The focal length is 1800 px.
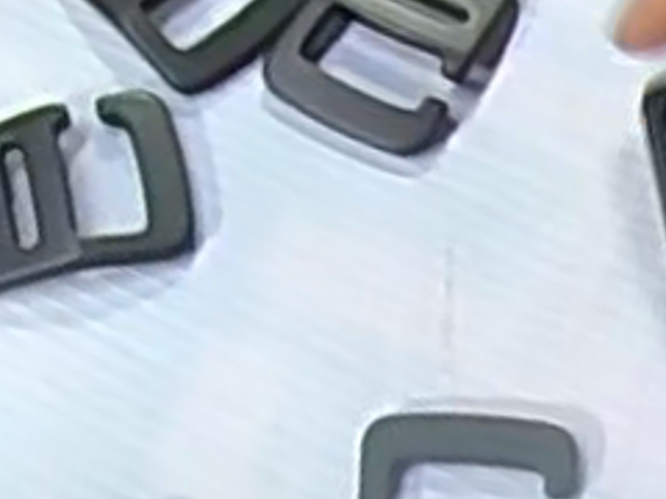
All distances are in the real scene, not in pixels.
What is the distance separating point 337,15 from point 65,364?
77 millimetres

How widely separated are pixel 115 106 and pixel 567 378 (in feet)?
0.297

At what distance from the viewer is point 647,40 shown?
0.289 metres

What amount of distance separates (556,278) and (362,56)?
0.054 m

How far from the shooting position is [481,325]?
0.289m

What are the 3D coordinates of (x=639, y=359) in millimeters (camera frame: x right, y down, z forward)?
(49, 17, 283)

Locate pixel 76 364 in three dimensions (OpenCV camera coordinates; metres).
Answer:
(-0.041, 0.018, 0.292)

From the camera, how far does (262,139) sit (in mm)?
309

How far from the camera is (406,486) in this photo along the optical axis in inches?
10.88

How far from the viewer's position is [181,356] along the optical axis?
291 millimetres

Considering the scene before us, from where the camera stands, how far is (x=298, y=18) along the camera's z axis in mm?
317

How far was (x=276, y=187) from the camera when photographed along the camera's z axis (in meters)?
0.304

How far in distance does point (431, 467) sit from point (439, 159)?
5.6 cm

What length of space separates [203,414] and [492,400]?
0.045 metres

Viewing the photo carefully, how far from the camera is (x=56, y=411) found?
0.288m

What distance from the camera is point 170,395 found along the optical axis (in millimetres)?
287

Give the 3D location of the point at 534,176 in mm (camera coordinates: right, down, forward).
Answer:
(34, -12, 302)
